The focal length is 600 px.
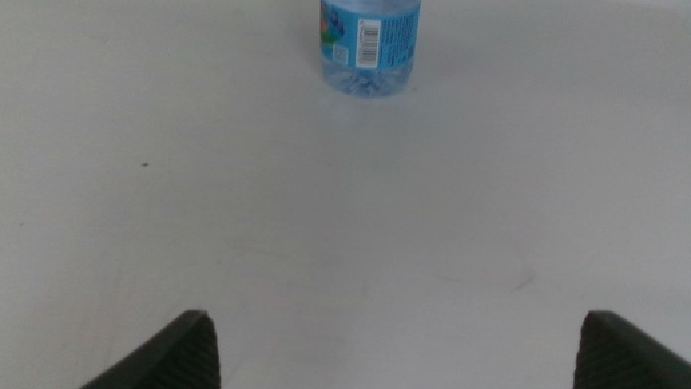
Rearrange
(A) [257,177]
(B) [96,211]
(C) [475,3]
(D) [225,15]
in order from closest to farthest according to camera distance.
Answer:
(B) [96,211], (A) [257,177], (D) [225,15], (C) [475,3]

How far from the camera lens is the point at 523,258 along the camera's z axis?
304 millimetres

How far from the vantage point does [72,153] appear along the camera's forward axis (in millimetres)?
343

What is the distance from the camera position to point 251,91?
15.74 inches

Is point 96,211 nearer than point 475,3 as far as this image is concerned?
Yes

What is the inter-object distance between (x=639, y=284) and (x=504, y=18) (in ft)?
0.940

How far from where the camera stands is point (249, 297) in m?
0.277

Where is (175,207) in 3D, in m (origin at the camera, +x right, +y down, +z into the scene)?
(-0.087, 0.007, 0.316)

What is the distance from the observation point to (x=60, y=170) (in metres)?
0.332

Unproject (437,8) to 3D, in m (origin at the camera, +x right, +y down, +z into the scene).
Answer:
(0.079, -0.158, 0.512)

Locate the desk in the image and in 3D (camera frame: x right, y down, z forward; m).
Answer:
(341,243), at (-0.002, 0.025, 0.304)

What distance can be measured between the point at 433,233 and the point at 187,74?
20.7cm

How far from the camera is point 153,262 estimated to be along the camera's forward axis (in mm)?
289

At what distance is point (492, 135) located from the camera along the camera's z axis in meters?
0.380

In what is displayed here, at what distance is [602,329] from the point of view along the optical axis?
0.343 ft

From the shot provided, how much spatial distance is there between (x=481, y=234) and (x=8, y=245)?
0.755ft

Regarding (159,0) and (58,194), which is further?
(159,0)

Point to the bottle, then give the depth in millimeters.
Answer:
(369,30), 366 millimeters

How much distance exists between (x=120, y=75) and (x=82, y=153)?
3.23 inches
